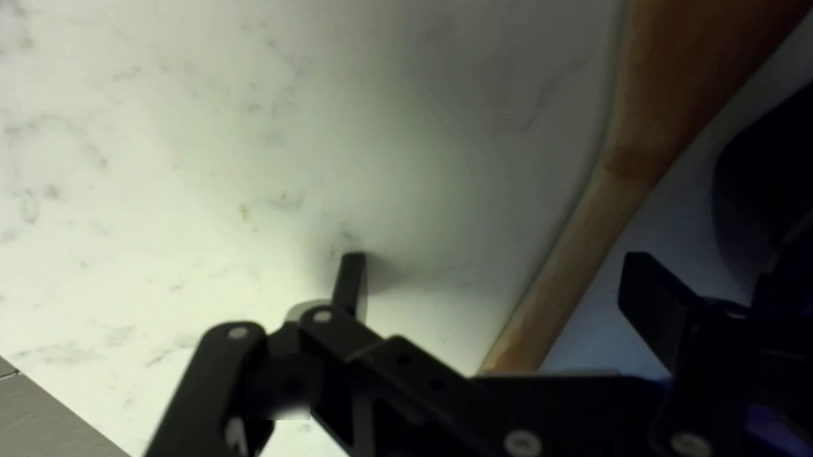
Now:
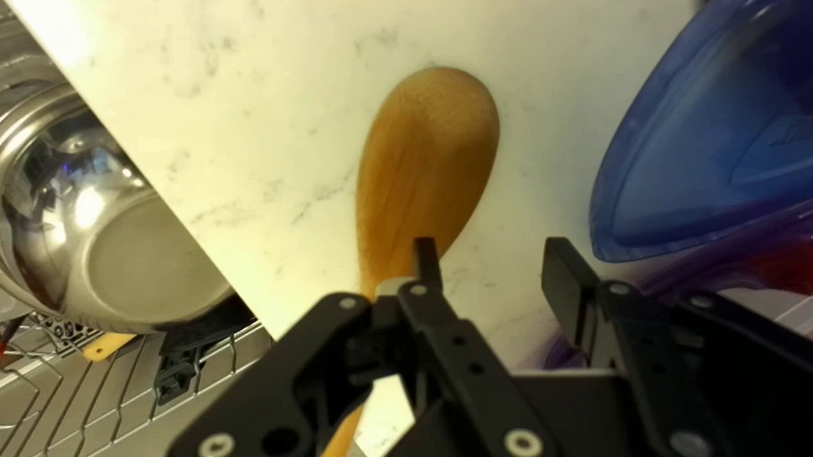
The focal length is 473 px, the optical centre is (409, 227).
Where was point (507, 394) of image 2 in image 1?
on the gripper
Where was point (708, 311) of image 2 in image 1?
on the gripper
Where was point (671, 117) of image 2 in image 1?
hidden
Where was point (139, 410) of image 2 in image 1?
hidden
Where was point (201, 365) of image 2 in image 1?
hidden
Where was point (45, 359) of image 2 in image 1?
out of view
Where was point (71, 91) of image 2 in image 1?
out of view
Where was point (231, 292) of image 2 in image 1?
hidden
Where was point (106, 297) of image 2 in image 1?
hidden
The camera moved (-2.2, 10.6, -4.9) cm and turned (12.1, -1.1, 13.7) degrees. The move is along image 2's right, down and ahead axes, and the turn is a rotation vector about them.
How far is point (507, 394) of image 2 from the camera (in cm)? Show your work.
Match in image 1: it moves with the camera, so can't triangulate
Depth by eye: about 8.0 cm
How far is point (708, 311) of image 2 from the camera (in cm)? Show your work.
Match in image 1: it moves with the camera, so can't triangulate
Depth by eye: about 11.5 cm
